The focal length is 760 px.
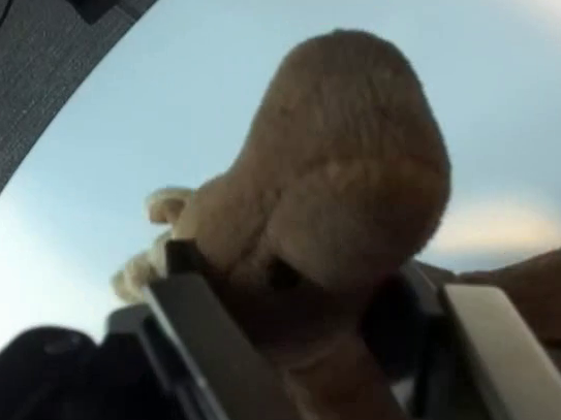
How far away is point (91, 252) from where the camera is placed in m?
0.34

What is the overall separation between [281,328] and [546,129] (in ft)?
0.62

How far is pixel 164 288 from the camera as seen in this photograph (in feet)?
0.43

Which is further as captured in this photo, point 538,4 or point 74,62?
point 74,62

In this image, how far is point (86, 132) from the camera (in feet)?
1.12

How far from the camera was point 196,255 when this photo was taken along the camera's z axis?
151 millimetres

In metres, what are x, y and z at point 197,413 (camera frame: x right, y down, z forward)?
(-0.011, 0.026, 0.096)

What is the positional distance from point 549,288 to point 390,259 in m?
0.10

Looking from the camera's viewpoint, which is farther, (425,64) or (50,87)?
(50,87)

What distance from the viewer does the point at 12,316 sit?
0.34 meters

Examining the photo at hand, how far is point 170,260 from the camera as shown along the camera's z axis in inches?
6.06

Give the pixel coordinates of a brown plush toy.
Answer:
(348, 160)

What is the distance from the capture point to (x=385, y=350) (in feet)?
0.54

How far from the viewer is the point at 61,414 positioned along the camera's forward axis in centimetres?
10.1

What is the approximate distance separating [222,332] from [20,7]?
116.9 cm

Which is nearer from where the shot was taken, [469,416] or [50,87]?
[469,416]

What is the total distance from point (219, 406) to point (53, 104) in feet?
3.65

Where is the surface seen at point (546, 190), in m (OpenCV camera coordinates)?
(0.094, -0.008, 0.297)
